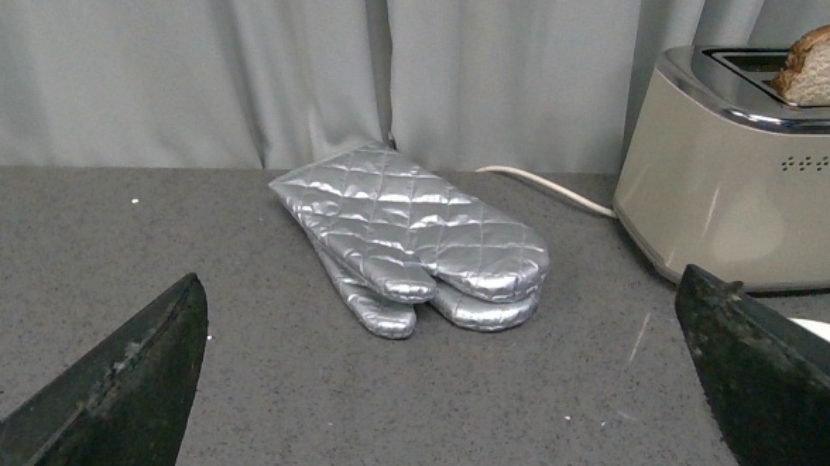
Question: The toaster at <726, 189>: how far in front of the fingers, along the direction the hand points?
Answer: Approx. 0.30 m.

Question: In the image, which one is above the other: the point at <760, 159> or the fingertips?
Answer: The point at <760, 159>.

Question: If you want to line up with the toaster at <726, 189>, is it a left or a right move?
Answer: Right.

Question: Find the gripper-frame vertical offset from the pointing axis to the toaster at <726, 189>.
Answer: Down 0.16 m.

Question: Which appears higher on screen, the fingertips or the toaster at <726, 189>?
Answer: The toaster at <726, 189>.

